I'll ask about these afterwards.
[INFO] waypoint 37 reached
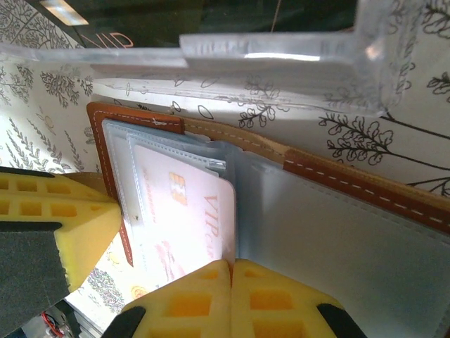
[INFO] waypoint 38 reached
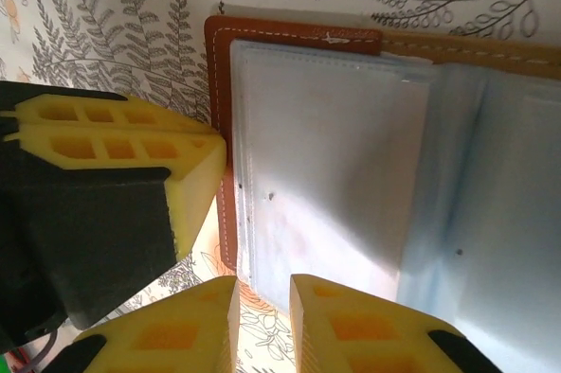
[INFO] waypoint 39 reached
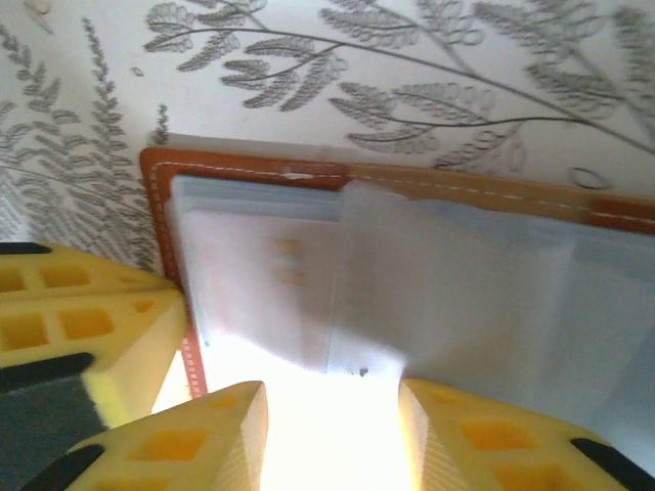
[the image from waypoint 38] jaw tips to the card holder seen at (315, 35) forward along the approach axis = 3.4 centimeters
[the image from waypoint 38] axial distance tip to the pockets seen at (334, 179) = 2.3 centimeters
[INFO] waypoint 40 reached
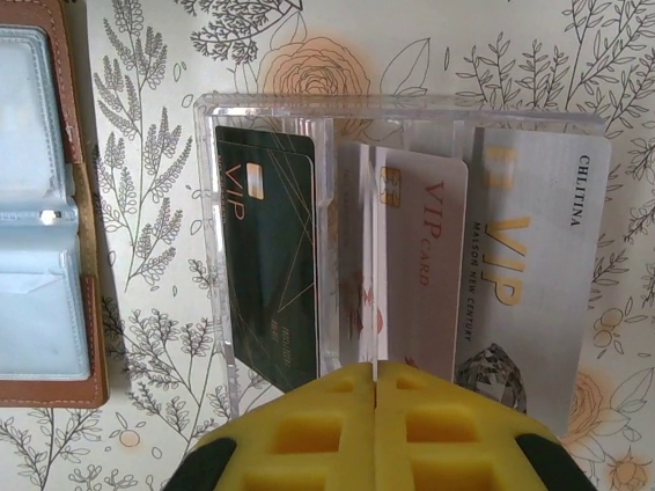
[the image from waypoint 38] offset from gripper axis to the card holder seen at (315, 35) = Right 1.4 centimeters, up 5.8 centimeters
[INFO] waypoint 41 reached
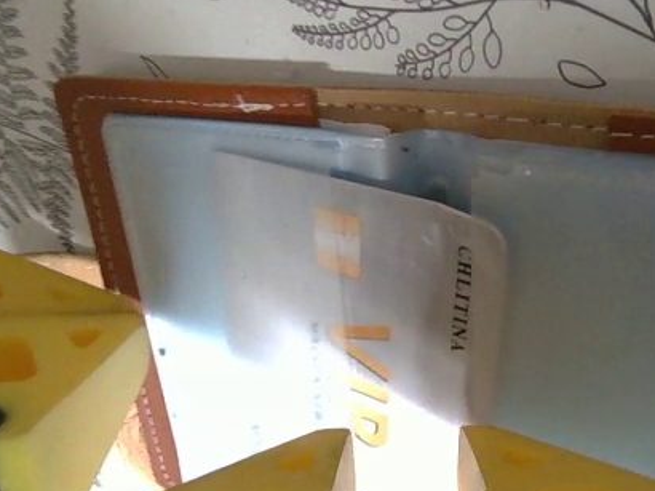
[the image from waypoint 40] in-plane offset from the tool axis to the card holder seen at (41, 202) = Left 11.8 centimeters, up 0.7 centimeters
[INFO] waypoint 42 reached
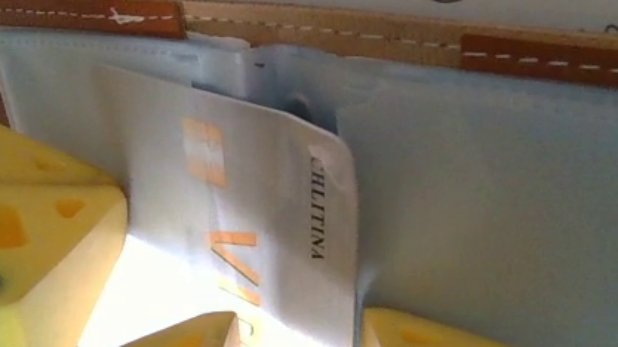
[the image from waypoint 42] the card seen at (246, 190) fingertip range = 2.5 centimeters
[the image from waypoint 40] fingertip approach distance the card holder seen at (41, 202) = 7.9 centimeters
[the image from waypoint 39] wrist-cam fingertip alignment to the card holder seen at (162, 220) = Left 4.9 centimeters, up 3.0 centimeters
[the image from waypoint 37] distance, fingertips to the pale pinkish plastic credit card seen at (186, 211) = 2.8 centimeters
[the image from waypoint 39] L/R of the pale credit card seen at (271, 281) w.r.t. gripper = Left
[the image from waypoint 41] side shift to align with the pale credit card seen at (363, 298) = Left 0.7 centimeters
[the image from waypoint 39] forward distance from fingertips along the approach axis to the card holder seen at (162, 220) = 3.7 centimeters
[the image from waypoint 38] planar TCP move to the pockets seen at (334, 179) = Right 2.0 centimeters, up 2.0 centimeters
